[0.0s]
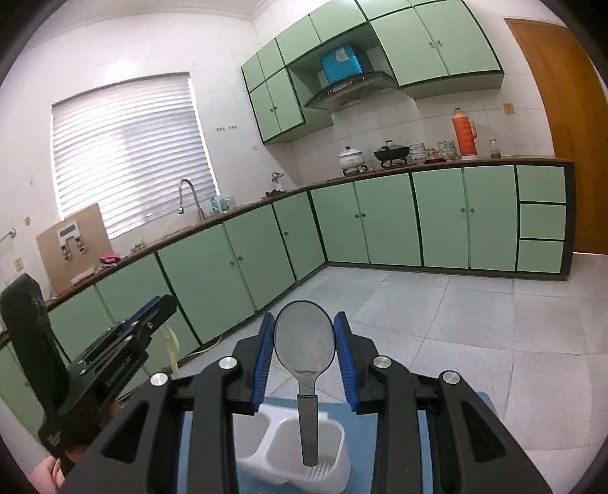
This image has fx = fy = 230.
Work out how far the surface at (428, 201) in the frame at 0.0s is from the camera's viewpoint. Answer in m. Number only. 1.35
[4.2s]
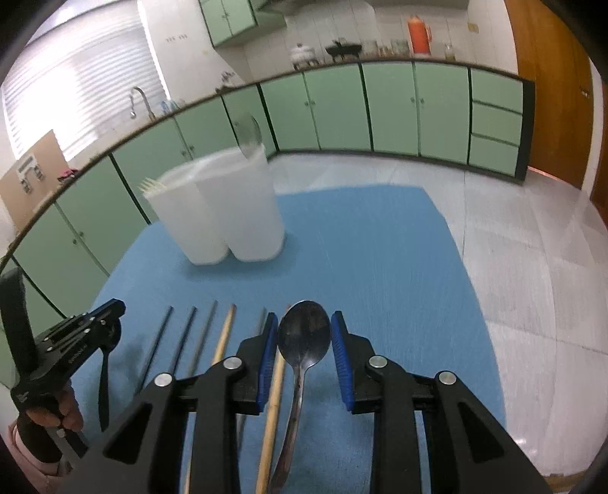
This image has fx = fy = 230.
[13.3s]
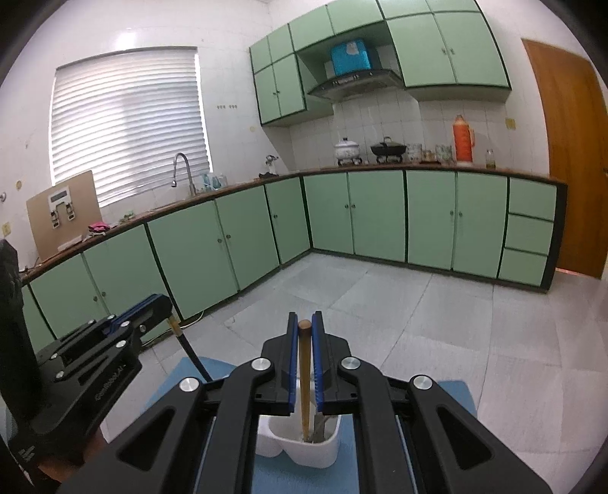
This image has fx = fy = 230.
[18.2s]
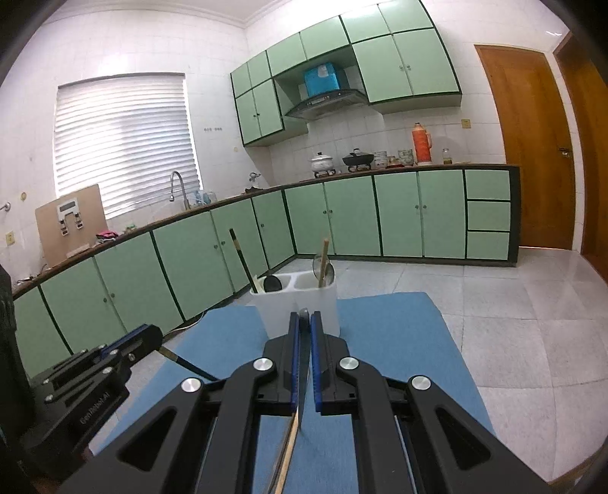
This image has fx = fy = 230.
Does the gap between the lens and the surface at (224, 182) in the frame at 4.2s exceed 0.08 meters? Yes
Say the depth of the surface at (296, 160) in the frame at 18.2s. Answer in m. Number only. 2.68
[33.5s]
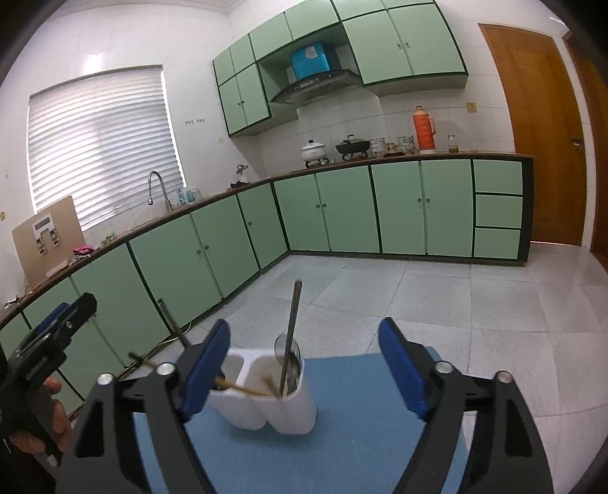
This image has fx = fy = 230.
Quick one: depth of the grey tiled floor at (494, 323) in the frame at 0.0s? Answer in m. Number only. 0.88
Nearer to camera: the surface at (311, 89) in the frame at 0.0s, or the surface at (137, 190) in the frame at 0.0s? surface at (137, 190) in the frame at 0.0s
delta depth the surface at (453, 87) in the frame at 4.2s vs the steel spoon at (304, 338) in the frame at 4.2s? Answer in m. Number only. 0.78
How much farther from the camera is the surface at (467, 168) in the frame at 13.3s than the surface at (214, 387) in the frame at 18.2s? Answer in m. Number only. 1.03
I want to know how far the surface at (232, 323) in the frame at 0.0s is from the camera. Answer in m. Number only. 1.54
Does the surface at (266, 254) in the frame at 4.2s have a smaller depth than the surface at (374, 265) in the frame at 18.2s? Yes
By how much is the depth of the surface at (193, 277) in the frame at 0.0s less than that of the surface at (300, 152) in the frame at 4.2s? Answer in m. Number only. 0.68
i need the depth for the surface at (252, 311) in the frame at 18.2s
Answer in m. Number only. 0.59
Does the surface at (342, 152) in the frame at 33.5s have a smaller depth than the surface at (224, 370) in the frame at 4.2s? No
